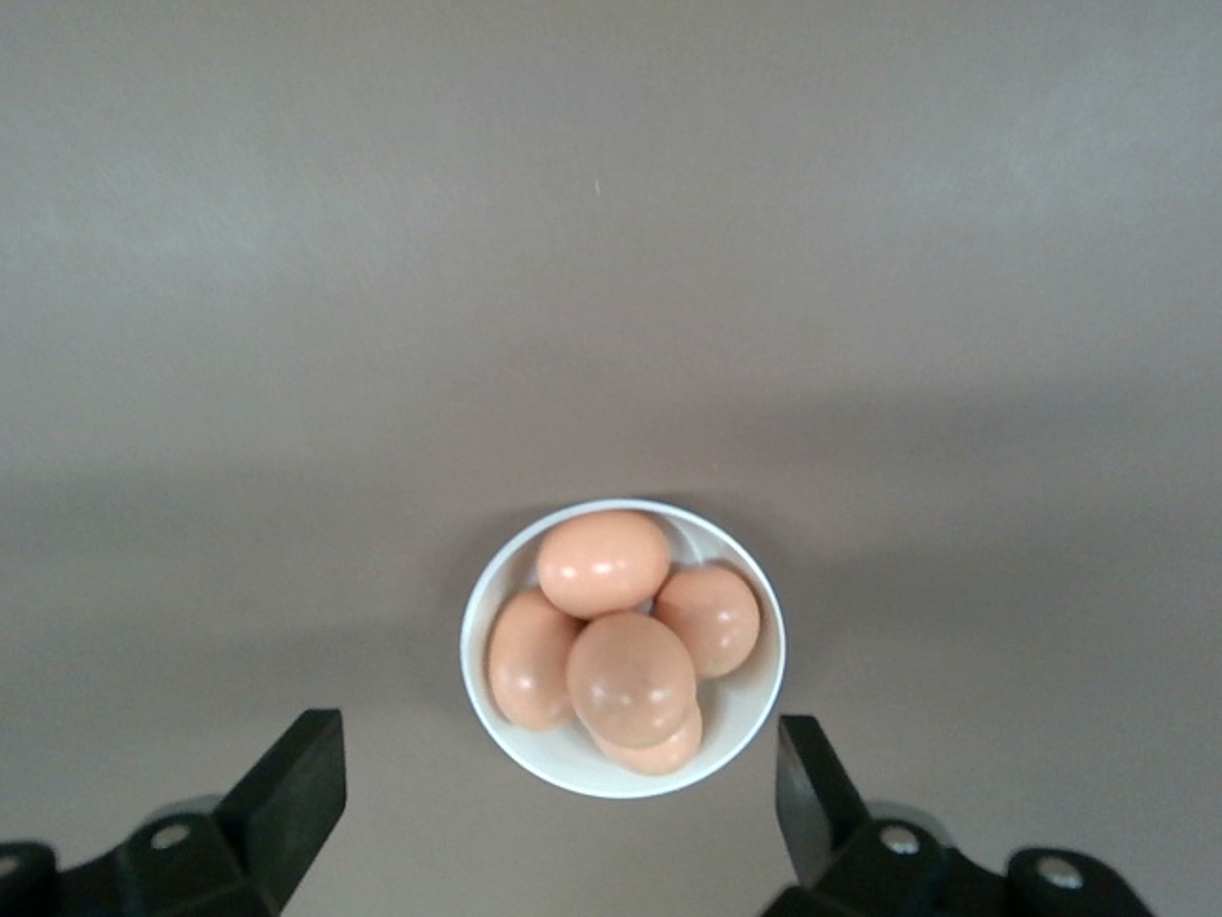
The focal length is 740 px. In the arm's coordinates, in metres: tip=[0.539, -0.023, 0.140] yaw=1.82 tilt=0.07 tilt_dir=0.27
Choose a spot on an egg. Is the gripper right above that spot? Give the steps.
Egg: at (604, 562)
Going straight down, the gripper lands at: (581, 577)
Offset right in the picture ≈ 0.009 m
Offset up in the picture ≈ 0.005 m
Picture right, in the arm's axes = (cos(yaw), sin(yaw)) = (cos(1.82), sin(1.82)) = (-0.247, 0.969)
Picture up, in the arm's axes = (-sin(yaw), cos(yaw)) = (-0.969, -0.247)
Move = offset right × picture right + offset up × picture up = 0.009 × (-0.247, 0.969) + 0.005 × (-0.969, -0.247) = (-0.007, 0.007) m
New position = tip + move = (0.539, -0.023) + (-0.007, 0.007) = (0.532, -0.016) m
Distance to move = √((-0.007)² + 0.007²) = 0.010 m
Lined up (within 0.02 m)? 0.010 < 0.02, so yes
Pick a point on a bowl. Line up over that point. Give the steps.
Bowl: at (562, 755)
Going straight down, the gripper lands at: (581, 577)
Offset right in the picture ≈ -0.009 m
Offset up in the picture ≈ -0.076 m
Picture right, in the arm's axes = (cos(yaw), sin(yaw)) = (cos(1.82), sin(1.82)) = (-0.247, 0.969)
Picture up, in the arm's axes = (-sin(yaw), cos(yaw)) = (-0.969, -0.247)
Move = offset right × picture right + offset up × picture up = -0.009 × (-0.247, 0.969) + (-0.076) × (-0.969, -0.247) = (0.076, 0.010) m
New position = tip + move = (0.539, -0.023) + (0.076, 0.010) = (0.615, -0.013) m
Distance to move = √(0.076² + 0.010²) = 0.077 m
Lined up before the move (within 0.02 m)? 0.077 ≥ 0.02, so no
